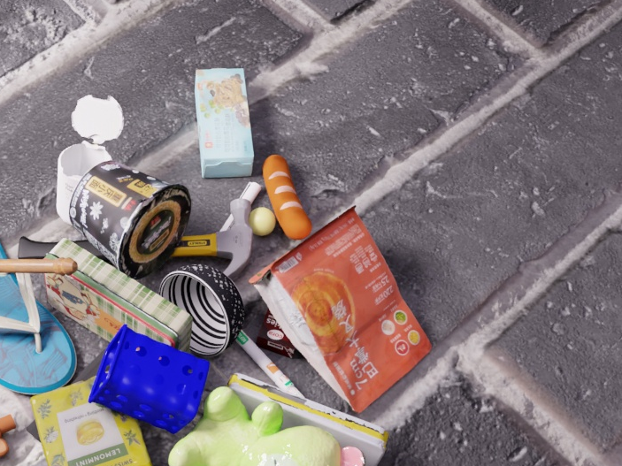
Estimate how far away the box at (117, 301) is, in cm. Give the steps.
Edge pixels: (46, 257), (188, 346)
Actual size ≈ 21.5 cm
Apparent size = √((188 − 46)² + (346 − 257)²) = 168 px
Focal length ≈ 810 px
Distance from the camera = focal length × actual size ÷ apparent size = 810 × 21.5 ÷ 168 = 103.7 cm
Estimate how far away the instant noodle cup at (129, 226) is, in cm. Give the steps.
Edge pixels: (69, 201), (180, 239)
Actual size ≈ 15.3 cm
Apparent size = √((180 − 69)² + (239 − 201)²) = 117 px
Distance from the camera = focal length × actual size ÷ apparent size = 810 × 15.3 ÷ 117 = 105.9 cm
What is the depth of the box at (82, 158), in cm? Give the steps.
Edge pixels: (110, 96), (62, 220)
Actual size ≈ 18.4 cm
Apparent size = √((110 − 62)² + (220 − 96)²) = 133 px
Distance from the camera = focal length × actual size ÷ apparent size = 810 × 18.4 ÷ 133 = 112.1 cm
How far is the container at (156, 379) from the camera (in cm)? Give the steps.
Edge pixels: (100, 361), (201, 401)
Actual size ≈ 12.9 cm
Apparent size = √((201 − 100)² + (401 − 361)²) = 109 px
Distance from the camera = focal length × actual size ÷ apparent size = 810 × 12.9 ÷ 109 = 95.9 cm
